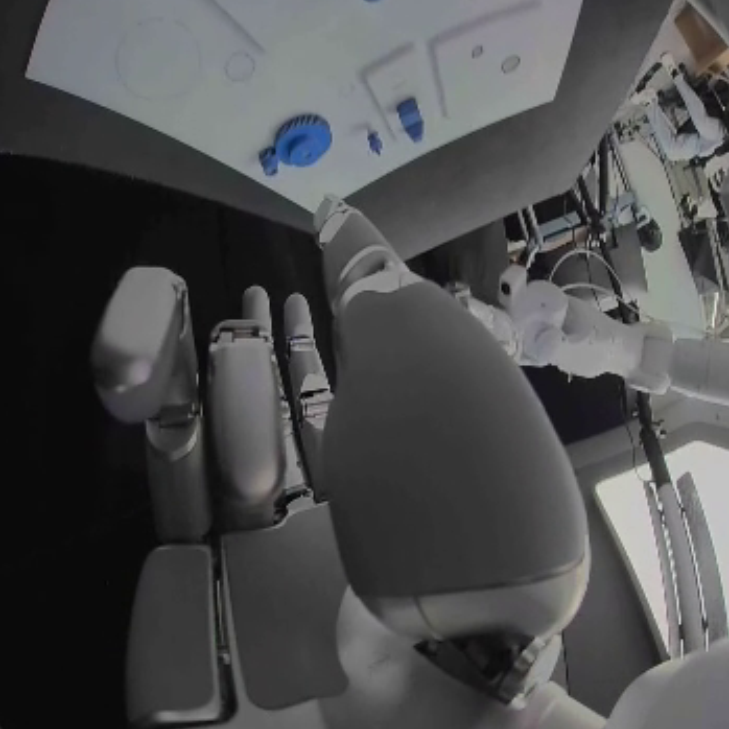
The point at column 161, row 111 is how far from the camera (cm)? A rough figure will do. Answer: 15
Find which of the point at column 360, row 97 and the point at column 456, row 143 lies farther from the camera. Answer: point at column 456, row 143
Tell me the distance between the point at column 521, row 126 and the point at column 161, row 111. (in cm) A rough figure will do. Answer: 45
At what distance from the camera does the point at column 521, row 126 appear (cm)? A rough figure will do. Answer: 32
